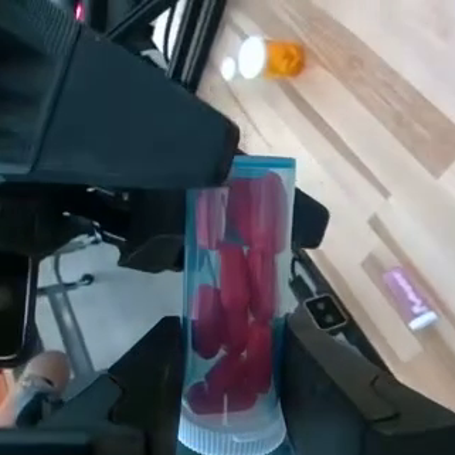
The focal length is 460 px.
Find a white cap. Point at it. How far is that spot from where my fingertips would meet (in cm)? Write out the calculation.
Where the fingertips would meet: pixel (225, 336), depth: about 10.9 cm
White cap: pixel (253, 50), depth: about 52.1 cm
Forward = object depth - fingertip depth = 52.1 - 10.9 = 41.2 cm
Right of the fingertips: about 7.1 cm
Down from the fingertips: about -25.4 cm
Straight-line distance = sqrt(forward^2 + right^2 + down^2) = sqrt(41.2^2 + 7.1^2 + (-25.4)^2) = 48.9 cm
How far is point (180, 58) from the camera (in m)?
0.746
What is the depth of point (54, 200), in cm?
15.9
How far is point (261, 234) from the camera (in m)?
0.096
